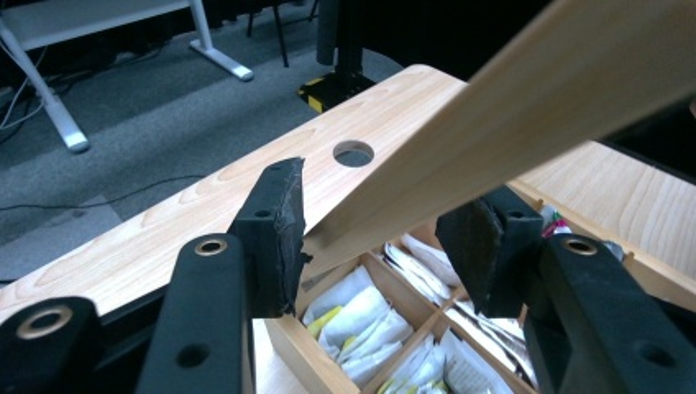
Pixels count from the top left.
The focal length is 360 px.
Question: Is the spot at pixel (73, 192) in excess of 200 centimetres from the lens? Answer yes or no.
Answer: no

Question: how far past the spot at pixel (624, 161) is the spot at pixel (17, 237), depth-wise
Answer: Depth difference is 65.9 centimetres.

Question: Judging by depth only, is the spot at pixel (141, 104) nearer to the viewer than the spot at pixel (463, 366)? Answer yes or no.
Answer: no

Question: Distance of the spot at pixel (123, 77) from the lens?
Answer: About 173.8 centimetres.

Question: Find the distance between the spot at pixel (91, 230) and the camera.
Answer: It's roughly 113.5 centimetres from the lens.

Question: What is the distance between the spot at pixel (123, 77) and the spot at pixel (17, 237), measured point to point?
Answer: About 95.7 centimetres.

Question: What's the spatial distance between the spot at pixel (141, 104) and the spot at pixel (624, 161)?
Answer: 176.8 centimetres or so.

